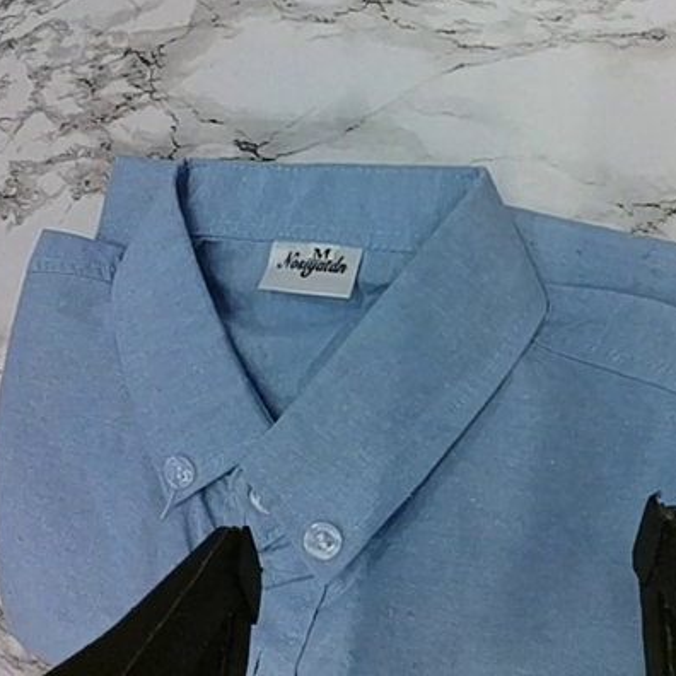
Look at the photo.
- Am I, at my fingertips, closer than 1.4 in to the blue cloth near column 439, row 446? Yes or no?
= no
